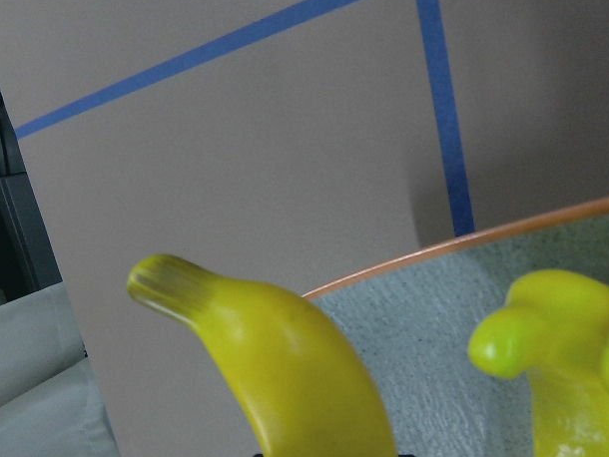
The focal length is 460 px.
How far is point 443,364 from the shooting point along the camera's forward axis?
20.8 centimetres

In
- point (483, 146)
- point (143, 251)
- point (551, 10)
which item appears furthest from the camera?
point (143, 251)

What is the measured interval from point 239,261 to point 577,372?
0.23 metres

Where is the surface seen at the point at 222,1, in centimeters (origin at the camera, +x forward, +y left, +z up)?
(26.8, 4.8, 13.2)

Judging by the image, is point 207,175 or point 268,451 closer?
point 268,451

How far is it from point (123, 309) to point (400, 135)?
0.987ft

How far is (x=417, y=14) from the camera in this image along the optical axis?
8.41 inches

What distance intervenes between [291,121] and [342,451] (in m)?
0.19

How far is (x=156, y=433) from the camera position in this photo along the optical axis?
0.44 m

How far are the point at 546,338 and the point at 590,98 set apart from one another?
118mm

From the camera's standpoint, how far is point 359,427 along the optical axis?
12.5cm

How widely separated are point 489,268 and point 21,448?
992 millimetres

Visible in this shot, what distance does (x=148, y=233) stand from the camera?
365 mm

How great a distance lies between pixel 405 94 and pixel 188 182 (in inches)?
6.58

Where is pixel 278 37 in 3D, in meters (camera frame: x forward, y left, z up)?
(0.255, 0.015, 0.105)

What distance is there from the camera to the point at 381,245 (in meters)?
0.26

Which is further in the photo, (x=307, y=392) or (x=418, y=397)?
(x=418, y=397)

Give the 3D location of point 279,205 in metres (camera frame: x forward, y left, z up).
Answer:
(0.288, 0.016, 0.015)

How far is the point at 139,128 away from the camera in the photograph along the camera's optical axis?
13.24 inches

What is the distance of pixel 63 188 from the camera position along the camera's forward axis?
0.41 meters

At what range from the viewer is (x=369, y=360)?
22.0 cm

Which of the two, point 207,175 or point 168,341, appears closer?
point 207,175

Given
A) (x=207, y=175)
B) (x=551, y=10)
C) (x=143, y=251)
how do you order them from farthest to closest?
1. (x=143, y=251)
2. (x=207, y=175)
3. (x=551, y=10)
